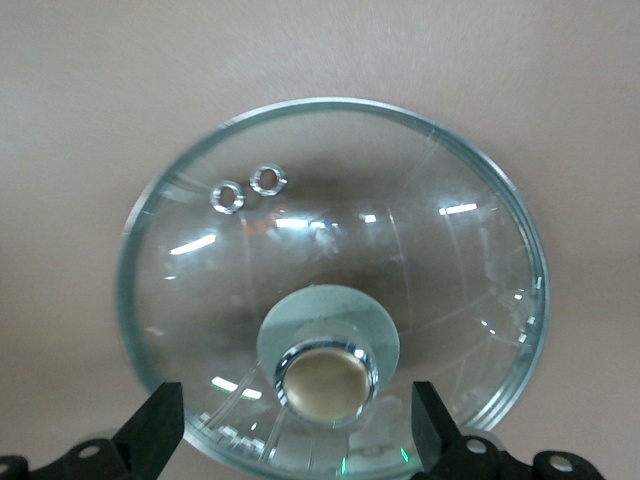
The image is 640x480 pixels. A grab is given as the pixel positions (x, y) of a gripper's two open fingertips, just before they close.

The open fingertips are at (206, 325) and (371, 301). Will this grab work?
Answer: No

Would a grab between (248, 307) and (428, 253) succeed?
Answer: No

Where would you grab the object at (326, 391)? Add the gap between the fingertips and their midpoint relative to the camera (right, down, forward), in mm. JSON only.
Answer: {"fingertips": [[240, 355], [419, 335]], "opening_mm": 90, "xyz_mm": [3, 50, 192]}

